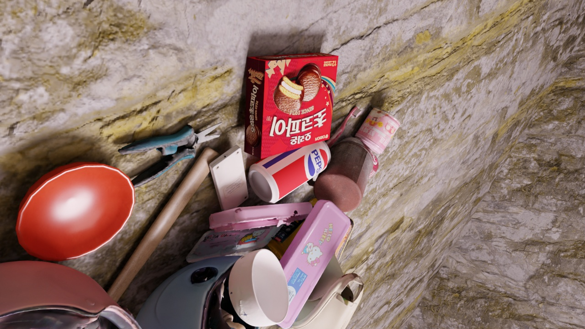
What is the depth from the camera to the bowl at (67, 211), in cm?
45.5
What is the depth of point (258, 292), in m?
0.562
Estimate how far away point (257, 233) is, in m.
0.680
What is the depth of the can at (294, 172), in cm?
69.2
